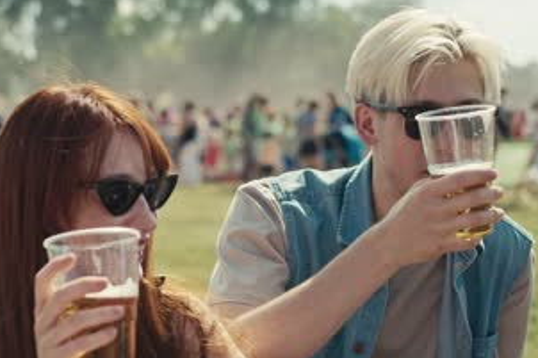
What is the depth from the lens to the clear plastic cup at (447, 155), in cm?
246.3
